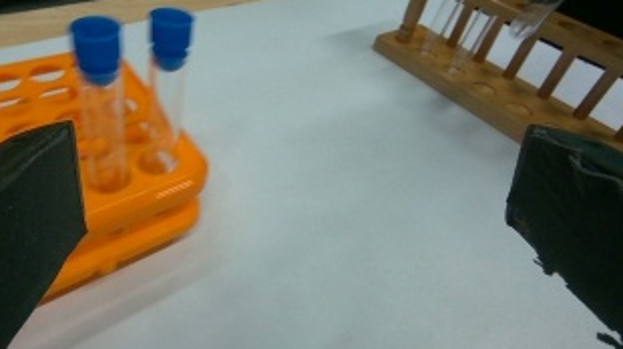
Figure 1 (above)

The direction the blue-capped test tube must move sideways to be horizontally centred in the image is right.
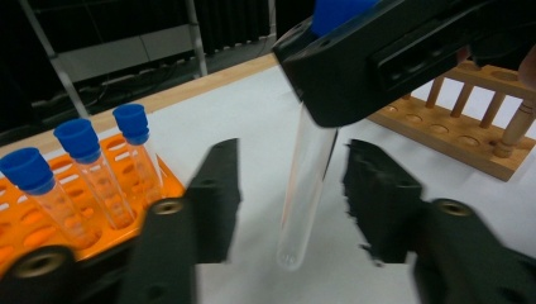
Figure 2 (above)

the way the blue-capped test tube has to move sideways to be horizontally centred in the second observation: right.
